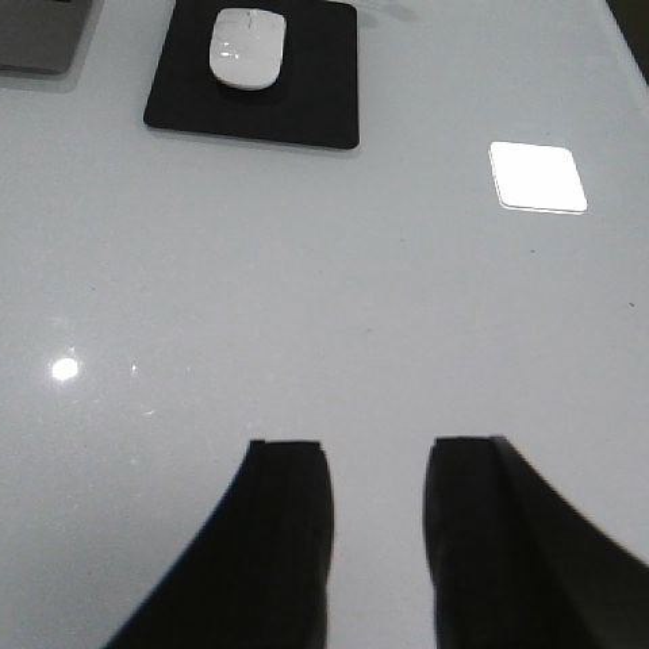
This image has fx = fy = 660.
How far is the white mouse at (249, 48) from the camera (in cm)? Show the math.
Physical size ~ 5.6 cm
Opposite edges: (211, 44), (281, 53)
Size in the image = sqrt((281 - 211)**2 + (53 - 44)**2) = 71 px
Distance from the camera = focal length * physical size / size in the image = 660 * 5.6 / 71 = 52.1 cm
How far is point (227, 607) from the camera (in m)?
0.07
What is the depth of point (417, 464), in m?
0.38
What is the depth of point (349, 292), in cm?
44.0
